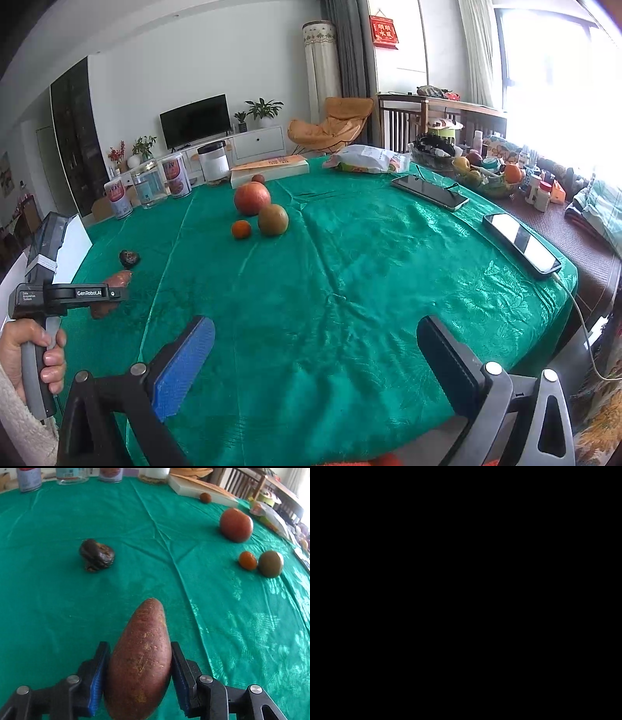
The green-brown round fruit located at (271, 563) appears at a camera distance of 24 centimetres.
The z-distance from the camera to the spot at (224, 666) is 15 centimetres.
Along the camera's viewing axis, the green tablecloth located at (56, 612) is 14 centimetres out.
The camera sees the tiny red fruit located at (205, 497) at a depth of 37 centimetres.
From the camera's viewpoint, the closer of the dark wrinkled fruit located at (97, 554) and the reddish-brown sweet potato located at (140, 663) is the reddish-brown sweet potato.
